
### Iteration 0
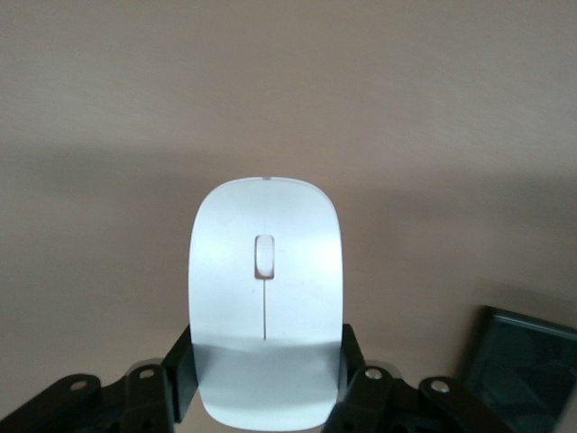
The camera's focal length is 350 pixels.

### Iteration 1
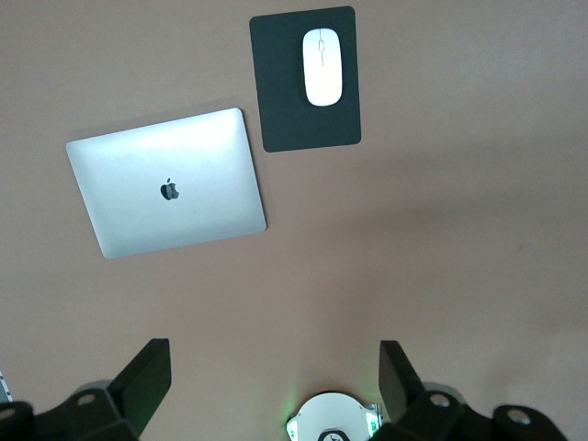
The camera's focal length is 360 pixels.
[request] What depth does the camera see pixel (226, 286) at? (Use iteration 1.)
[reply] About 0.662 m.
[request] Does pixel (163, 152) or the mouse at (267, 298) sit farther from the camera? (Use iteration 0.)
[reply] Pixel (163, 152).
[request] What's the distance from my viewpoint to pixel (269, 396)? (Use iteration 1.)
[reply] About 0.724 m.
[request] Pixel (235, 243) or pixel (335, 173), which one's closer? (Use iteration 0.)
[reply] Pixel (235, 243).
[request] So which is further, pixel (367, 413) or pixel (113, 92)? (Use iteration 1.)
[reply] Pixel (367, 413).
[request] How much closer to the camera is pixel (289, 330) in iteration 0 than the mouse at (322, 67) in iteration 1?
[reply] 0.410 m.
